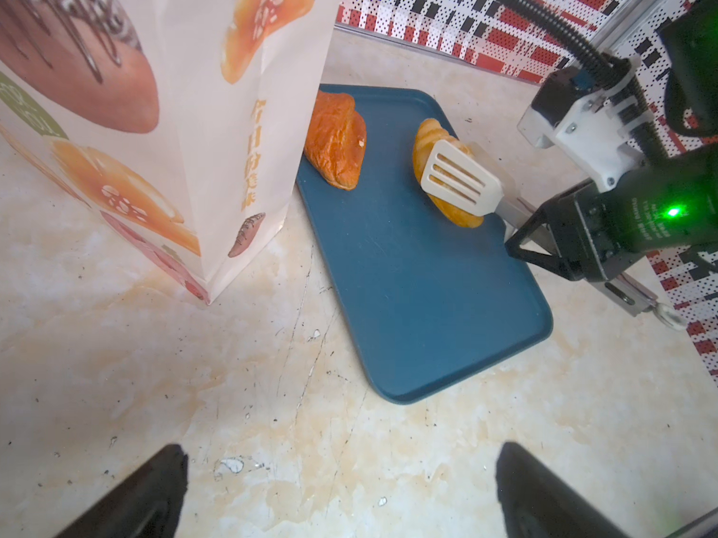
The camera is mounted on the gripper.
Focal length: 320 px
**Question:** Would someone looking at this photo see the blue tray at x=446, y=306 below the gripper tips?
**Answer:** no

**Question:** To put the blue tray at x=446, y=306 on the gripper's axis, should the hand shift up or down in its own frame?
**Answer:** down

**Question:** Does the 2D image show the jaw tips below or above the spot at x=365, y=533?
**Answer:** above

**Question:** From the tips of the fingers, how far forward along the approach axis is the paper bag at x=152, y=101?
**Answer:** around 2.4 inches

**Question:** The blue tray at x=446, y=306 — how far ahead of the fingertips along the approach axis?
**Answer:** around 9.7 inches

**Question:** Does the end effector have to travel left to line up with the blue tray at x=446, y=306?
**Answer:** no

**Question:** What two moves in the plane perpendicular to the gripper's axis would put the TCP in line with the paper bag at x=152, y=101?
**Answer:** left: 2.4 inches, up: 3.5 inches

